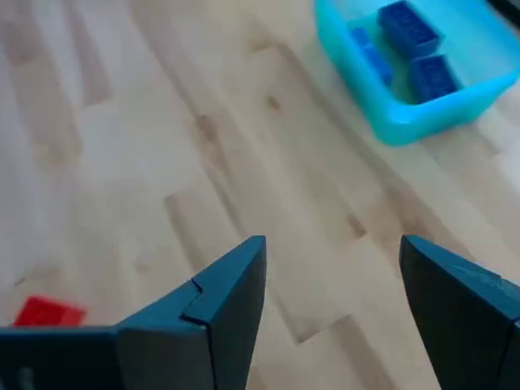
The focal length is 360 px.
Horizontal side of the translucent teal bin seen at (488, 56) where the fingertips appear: left
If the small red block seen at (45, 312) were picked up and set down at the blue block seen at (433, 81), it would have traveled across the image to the right.
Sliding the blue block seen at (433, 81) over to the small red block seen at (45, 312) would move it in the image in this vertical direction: down.
